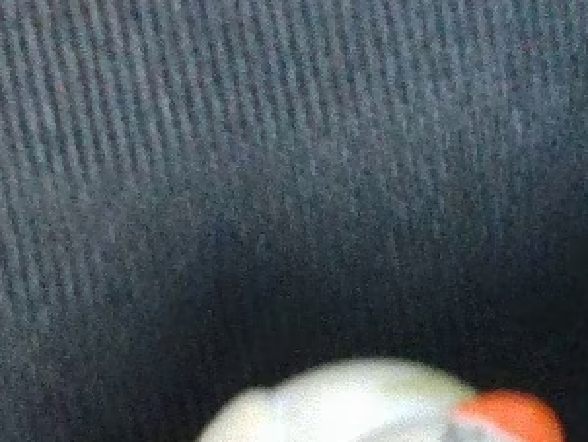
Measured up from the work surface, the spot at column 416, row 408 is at 2.4 cm.
